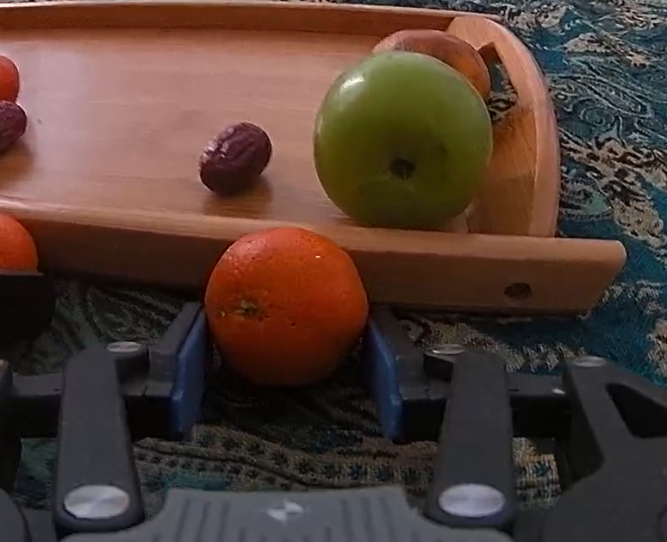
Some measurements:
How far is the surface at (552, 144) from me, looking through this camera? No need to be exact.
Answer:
0.21 m.
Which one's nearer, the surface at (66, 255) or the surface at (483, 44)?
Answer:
The surface at (66, 255).
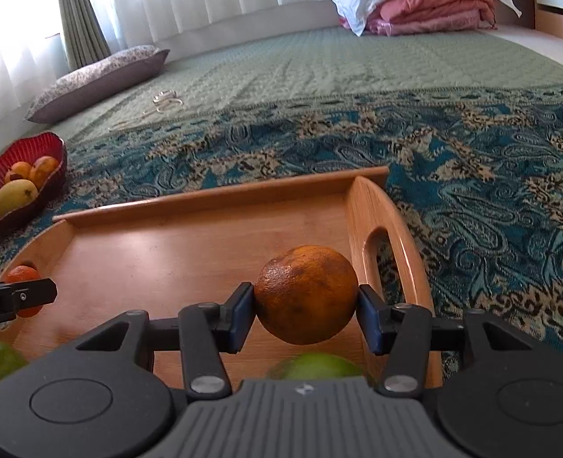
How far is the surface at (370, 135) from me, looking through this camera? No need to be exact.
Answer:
0.38 m.
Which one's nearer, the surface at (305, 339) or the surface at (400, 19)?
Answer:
The surface at (305, 339).
